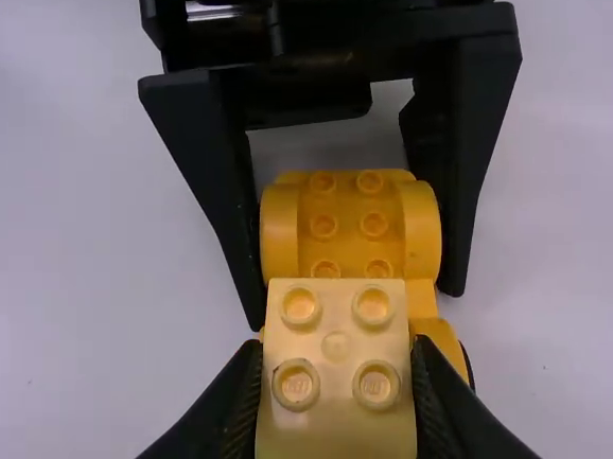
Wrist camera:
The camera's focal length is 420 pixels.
the small yellow plastic block near x=336, y=400 camera range - 85 mm.
